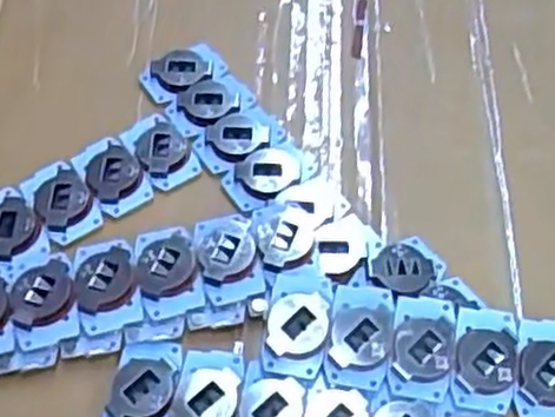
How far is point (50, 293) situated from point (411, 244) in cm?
11.0

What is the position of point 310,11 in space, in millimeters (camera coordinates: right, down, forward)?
(13, -78, 327)

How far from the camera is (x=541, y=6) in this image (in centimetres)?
32.9

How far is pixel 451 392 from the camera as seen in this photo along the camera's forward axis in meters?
0.235

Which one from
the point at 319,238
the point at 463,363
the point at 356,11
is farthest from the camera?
the point at 356,11

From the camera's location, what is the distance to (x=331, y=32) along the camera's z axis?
319mm

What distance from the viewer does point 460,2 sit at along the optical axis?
0.323 m

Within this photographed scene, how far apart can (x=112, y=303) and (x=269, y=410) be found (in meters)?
0.055

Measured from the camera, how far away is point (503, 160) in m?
0.288

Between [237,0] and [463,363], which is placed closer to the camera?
[463,363]

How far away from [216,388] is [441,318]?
0.067 metres

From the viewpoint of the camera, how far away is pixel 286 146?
0.939 feet

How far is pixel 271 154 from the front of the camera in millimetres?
280

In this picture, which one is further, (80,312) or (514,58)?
(514,58)

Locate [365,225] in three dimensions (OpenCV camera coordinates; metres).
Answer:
(0.029, 0.006, 0.270)

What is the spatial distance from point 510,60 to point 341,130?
7.4 centimetres

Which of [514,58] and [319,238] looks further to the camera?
[514,58]

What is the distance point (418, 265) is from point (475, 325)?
2.6cm

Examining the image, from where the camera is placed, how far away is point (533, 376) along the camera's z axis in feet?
0.772

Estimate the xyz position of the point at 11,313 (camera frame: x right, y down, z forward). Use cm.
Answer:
(-7.6, 3.0, 24.4)

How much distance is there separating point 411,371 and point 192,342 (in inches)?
2.52

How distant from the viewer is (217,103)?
0.291 meters

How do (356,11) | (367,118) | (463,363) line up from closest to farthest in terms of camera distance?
(463,363) → (367,118) → (356,11)
